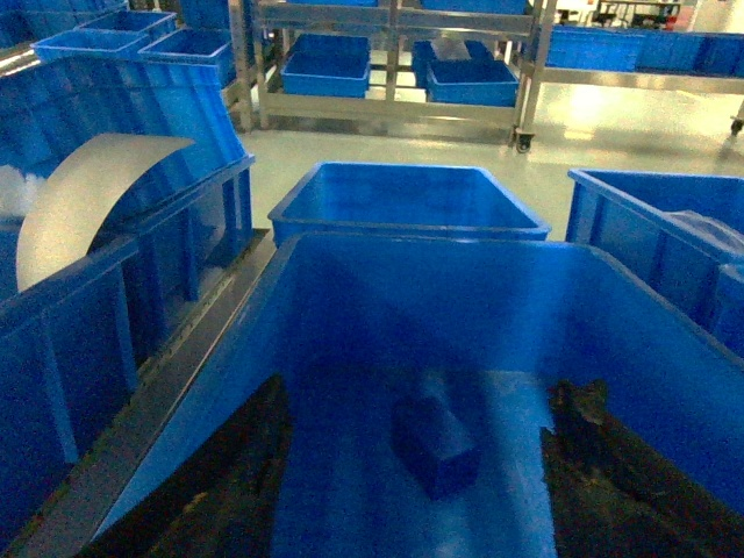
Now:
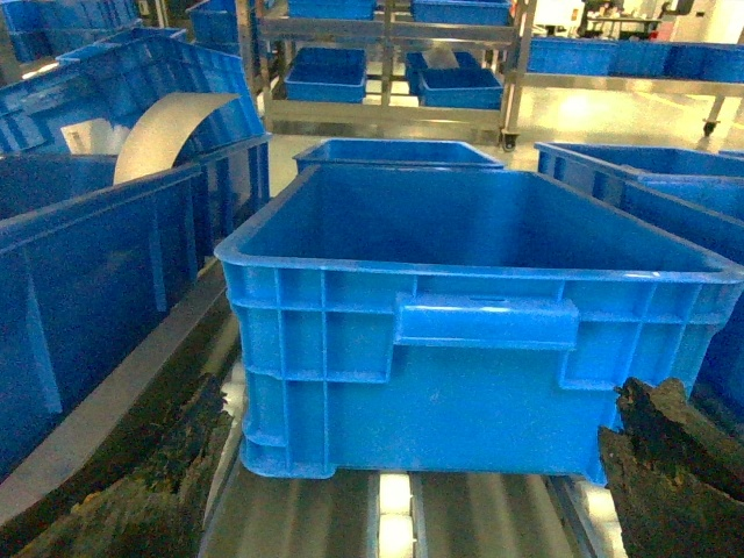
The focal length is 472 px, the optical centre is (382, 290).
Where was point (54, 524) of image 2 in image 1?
on the gripper
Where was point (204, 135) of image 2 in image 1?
[150, 185]
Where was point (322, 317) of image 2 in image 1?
out of view
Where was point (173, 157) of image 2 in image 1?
[92, 236]
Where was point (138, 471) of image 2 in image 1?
on the gripper
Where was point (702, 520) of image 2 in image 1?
on the gripper
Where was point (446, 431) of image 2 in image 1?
out of view
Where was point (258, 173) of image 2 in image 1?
[236, 208]
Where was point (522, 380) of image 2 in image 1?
out of view
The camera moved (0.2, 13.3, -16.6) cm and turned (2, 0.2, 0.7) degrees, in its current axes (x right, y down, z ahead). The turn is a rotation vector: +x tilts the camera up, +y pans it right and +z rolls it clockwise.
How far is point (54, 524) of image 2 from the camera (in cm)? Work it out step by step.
Same point in image 1: it moves with the camera, so can't triangulate
Depth ≈ 6.5 cm
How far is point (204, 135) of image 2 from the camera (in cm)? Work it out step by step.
Same point in image 1: (150, 185)
Lens distortion: small
With the camera's turn undone = (150, 185) rotated by (-2, -0.2, -0.7) degrees = (148, 205)
Shift in y = 205 - 135 = 70 px
Pixels from centre = 205 - 290 = -85 px
Depth = (focal length * move down - pixels from centre * move ahead) / shift = (472 * 13.3 - (-85) * (-16.6)) / 70 = (6277.6 - 1411) / 70 = 4866.6 / 70 = 69.5 cm
